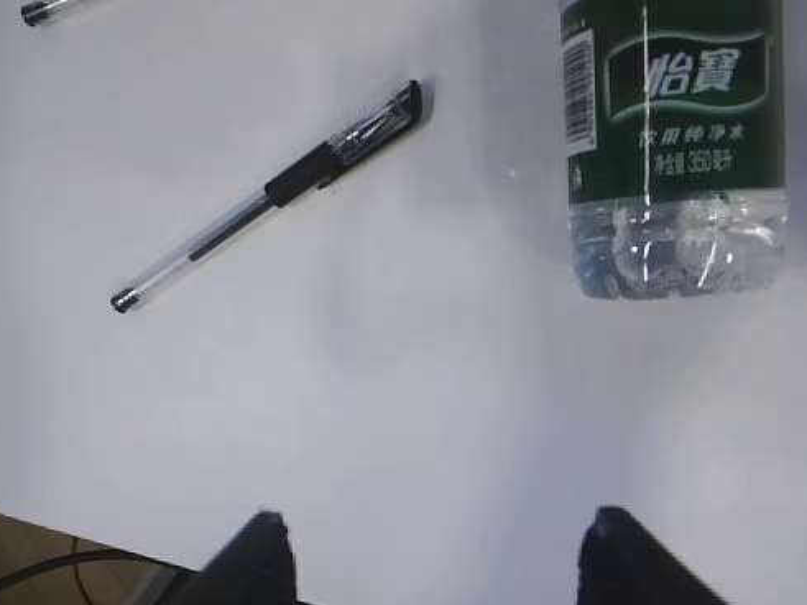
how far do the fingers have to go forward to get to the pen seen at x=378, y=130
Approximately 19 cm.
Determine the lateral and vertical displacement of the end effector required to align it with the pen seen at x=378, y=130 in the end effector's frame.
You'd go 1 cm left and 3 cm up.
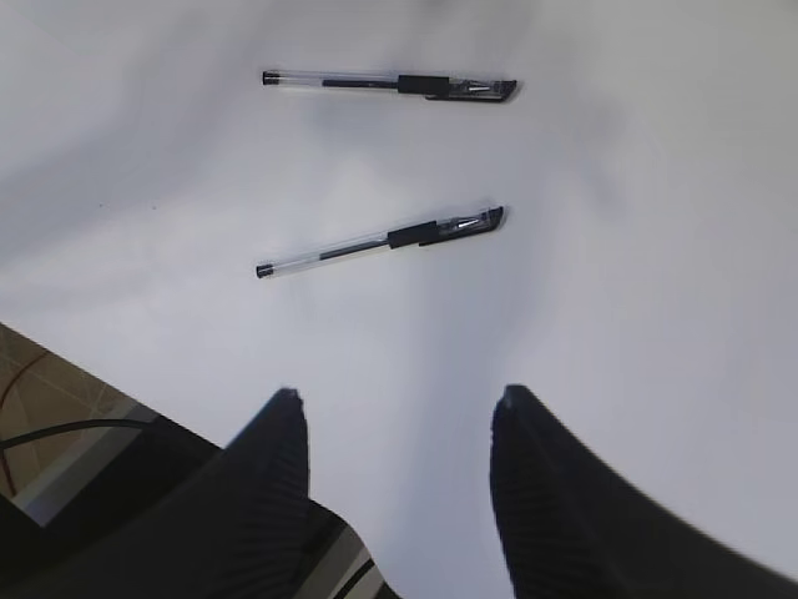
how far do the fingers have to go forward to get to the pen seen at x=437, y=231
Approximately 23 cm.
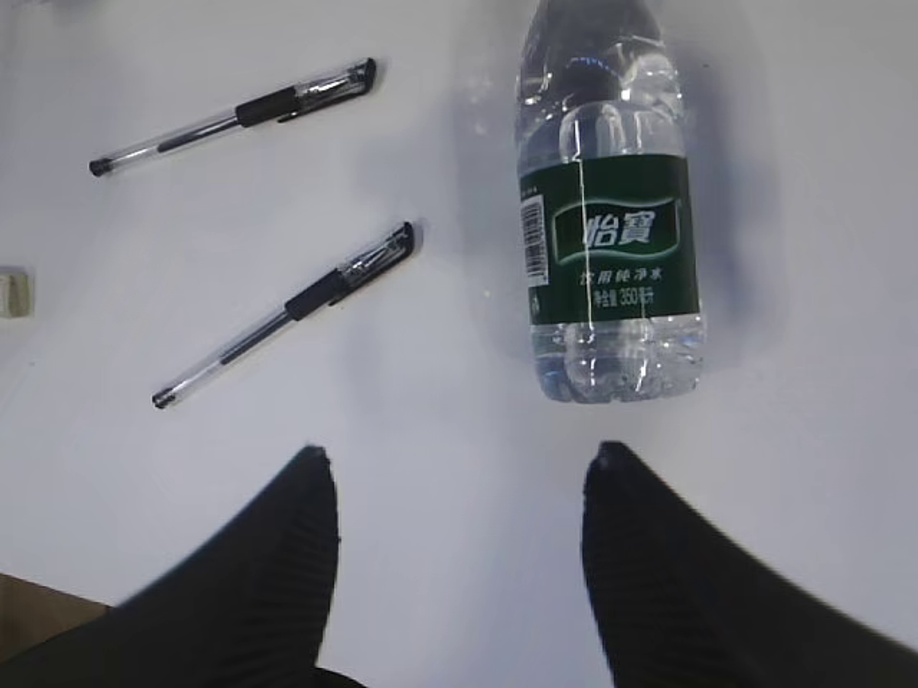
how far do the fingers have to go forward to get to the pen seen at x=294, y=101
Approximately 23 cm.
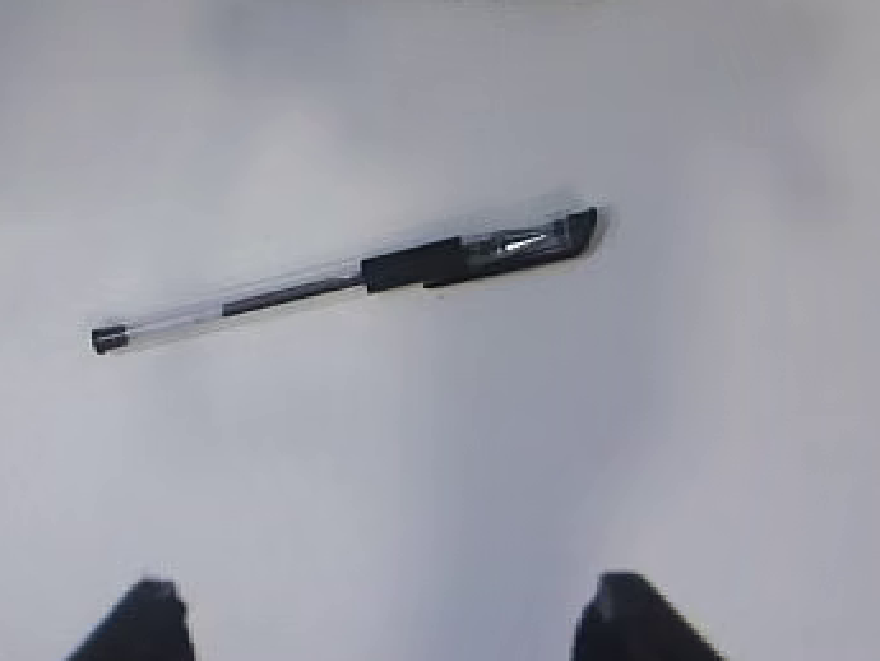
how far do the fingers have to go forward to get to the pen seen at x=460, y=259
Approximately 23 cm.
